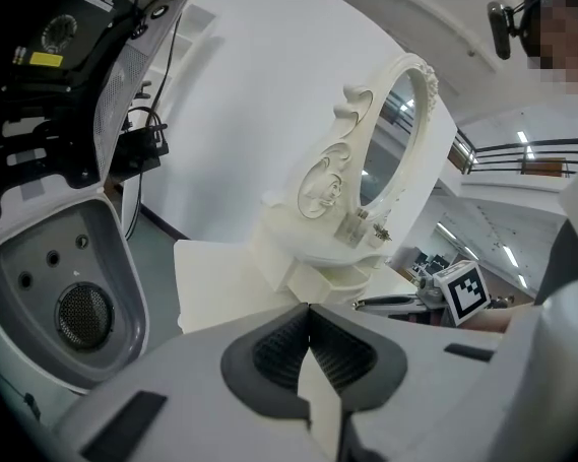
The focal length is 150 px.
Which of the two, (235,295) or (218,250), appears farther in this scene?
(218,250)

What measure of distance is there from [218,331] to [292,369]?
54 millimetres

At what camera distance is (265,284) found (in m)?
0.25

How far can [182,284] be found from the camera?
0.587 ft

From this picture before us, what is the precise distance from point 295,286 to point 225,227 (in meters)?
1.05

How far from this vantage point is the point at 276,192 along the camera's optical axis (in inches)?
11.04

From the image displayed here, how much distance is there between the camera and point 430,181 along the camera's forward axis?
2.611 ft

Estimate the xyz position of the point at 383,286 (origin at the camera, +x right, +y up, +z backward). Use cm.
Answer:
(34.3, -20.9, -48.1)

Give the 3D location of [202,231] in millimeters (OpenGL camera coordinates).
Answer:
(-700, -1, -1170)

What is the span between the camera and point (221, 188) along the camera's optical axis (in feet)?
3.45

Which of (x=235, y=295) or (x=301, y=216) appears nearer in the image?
(x=235, y=295)

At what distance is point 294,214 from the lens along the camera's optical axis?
29.9cm

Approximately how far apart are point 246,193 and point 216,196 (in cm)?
23.2

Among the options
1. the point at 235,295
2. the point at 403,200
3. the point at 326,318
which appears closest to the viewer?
the point at 326,318

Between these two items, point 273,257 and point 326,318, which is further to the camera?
point 273,257

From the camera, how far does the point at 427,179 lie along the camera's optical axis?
0.76m

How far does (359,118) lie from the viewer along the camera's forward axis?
0.26 m

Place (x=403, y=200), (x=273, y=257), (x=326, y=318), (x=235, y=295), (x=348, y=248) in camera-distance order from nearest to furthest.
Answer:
1. (x=326, y=318)
2. (x=235, y=295)
3. (x=273, y=257)
4. (x=348, y=248)
5. (x=403, y=200)

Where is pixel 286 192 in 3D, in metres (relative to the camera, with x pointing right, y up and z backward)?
(-0.004, 0.072, -0.282)

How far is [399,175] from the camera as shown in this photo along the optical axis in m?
0.59

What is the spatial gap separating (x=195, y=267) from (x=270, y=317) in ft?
0.60

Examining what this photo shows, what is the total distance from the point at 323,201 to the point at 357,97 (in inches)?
9.31

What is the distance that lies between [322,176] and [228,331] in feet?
0.99
